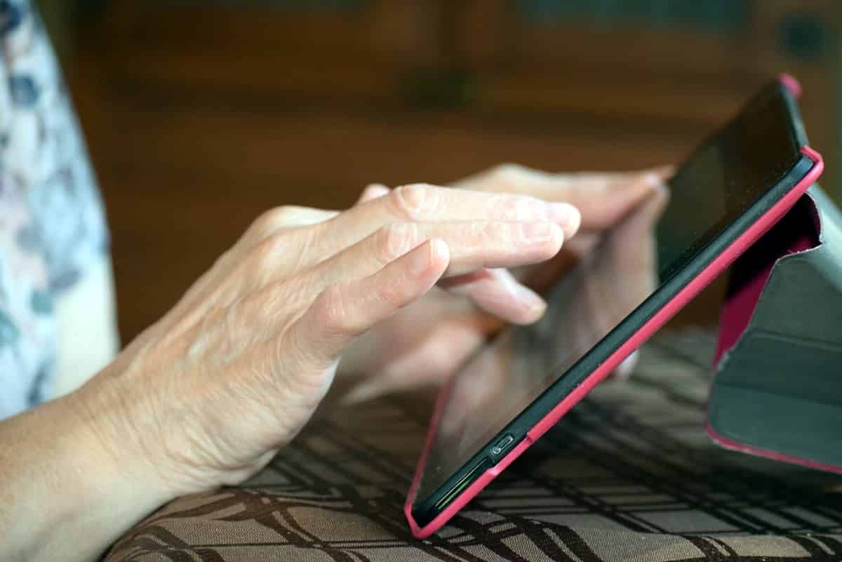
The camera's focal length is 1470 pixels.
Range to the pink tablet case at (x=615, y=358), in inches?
17.5 in

